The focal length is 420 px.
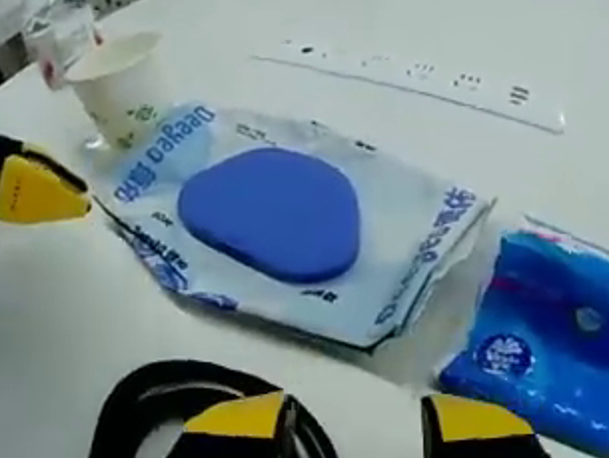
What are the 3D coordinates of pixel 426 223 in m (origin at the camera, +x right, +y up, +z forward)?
(0.062, 0.003, 0.211)

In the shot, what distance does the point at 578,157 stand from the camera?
9.38 inches

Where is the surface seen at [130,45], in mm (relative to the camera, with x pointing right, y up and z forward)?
(-131, 132, 272)

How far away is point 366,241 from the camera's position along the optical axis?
215 mm

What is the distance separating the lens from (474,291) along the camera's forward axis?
19.0 cm

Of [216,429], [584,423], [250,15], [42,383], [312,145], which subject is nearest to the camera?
[216,429]

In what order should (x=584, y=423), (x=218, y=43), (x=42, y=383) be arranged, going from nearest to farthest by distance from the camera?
(x=584, y=423)
(x=42, y=383)
(x=218, y=43)

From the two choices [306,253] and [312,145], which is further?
[312,145]

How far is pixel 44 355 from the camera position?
202mm

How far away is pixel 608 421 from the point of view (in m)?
0.123

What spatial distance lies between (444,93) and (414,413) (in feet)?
0.802

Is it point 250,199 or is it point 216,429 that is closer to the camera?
point 216,429

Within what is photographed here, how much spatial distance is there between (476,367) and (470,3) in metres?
0.467

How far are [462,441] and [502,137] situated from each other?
0.233 metres

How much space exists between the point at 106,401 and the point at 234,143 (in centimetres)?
17.6

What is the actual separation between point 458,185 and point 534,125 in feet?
0.338

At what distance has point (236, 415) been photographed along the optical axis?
3.83 inches

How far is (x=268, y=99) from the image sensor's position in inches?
13.23

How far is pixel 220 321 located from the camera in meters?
0.203

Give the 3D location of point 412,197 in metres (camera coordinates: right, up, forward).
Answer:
(0.058, 0.017, 0.224)

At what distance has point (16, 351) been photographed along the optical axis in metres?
0.205

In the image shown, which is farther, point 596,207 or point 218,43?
point 218,43

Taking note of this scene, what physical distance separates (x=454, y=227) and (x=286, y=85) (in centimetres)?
21.1
